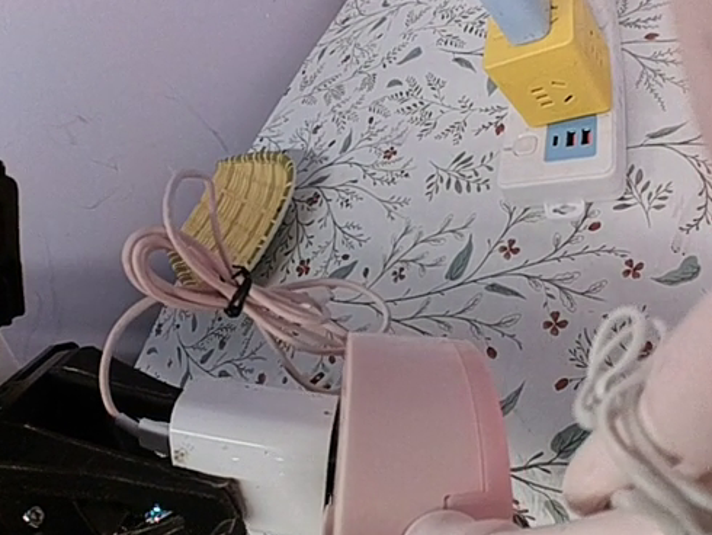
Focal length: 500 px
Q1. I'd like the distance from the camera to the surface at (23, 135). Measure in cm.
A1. 49.2 centimeters

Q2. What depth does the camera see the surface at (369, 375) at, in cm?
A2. 9.3 centimeters

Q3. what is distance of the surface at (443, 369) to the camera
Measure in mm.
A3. 95 millimeters

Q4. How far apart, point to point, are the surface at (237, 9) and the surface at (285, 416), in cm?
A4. 67.2 centimeters

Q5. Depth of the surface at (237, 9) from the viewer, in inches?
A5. 24.9 inches

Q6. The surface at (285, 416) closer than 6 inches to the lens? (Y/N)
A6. Y

